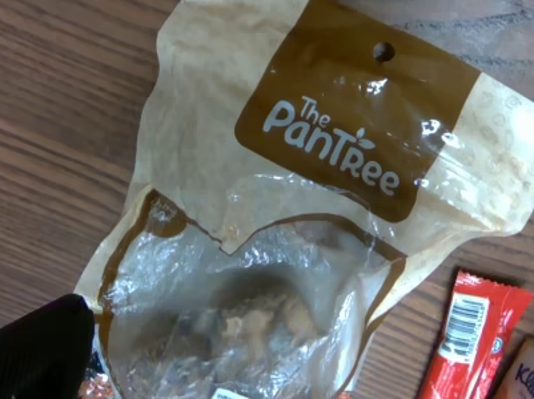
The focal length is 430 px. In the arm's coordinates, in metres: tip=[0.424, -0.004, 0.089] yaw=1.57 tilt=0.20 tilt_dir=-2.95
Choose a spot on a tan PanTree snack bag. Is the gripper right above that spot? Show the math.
Tan PanTree snack bag: pixel (340, 153)
Going straight down, the gripper lands at: (316, 212)
Error right in the image ≈ 0.008 m
Error up in the image ≈ 0.023 m
Image right, in the arm's axes = (cos(yaw), sin(yaw)) = (cos(1.57), sin(1.57)) = (0.001, 1.000)
Image up, in the arm's axes = (-sin(yaw), cos(yaw)) = (-1.000, 0.001)
Move = error right * image right + error up * image up = 0.008 * (0.001, 1.000) + 0.023 * (-1.000, 0.001) = (-0.023, 0.008) m
New position = tip + move = (0.424, -0.004) + (-0.023, 0.008) = (0.401, 0.004) m
Length of the move = sqrt((-0.023)^2 + 0.008^2) = 0.024 m
Lined up (within 0.02 m)? 0.024 >= 0.02, so no
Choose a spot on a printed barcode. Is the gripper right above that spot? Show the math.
Printed barcode: pixel (466, 314)
Going straight down, the gripper lands at: (316, 212)
Error right in the image ≈ 0.066 m
Error up in the image ≈ -0.053 m
Image right, in the arm's axes = (cos(yaw), sin(yaw)) = (cos(1.57), sin(1.57)) = (0.001, 1.000)
Image up, in the arm's axes = (-sin(yaw), cos(yaw)) = (-1.000, 0.001)
Move = error right * image right + error up * image up = 0.066 * (0.001, 1.000) + (-0.053) * (-1.000, 0.001) = (0.053, 0.066) m
New position = tip + move = (0.424, -0.004) + (0.053, 0.066) = (0.477, 0.062) m
Length of the move = sqrt(0.053^2 + 0.066^2) = 0.085 m
Lined up (within 0.02 m)? 0.085 >= 0.02, so no
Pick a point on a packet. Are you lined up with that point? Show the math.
Packet: pixel (490, 303)
Going straight down, the gripper lands at: (316, 212)
Error right in the image ≈ 0.076 m
Error up in the image ≈ -0.048 m
Image right, in the arm's axes = (cos(yaw), sin(yaw)) = (cos(1.57), sin(1.57)) = (0.001, 1.000)
Image up, in the arm's axes = (-sin(yaw), cos(yaw)) = (-1.000, 0.001)
Move = error right * image right + error up * image up = 0.076 * (0.001, 1.000) + (-0.048) * (-1.000, 0.001) = (0.048, 0.076) m
New position = tip + move = (0.424, -0.004) + (0.048, 0.076) = (0.472, 0.072) m
Length of the move = sqrt(0.048^2 + 0.076^2) = 0.090 m
Lined up (within 0.02 m)? 0.090 >= 0.02, so no
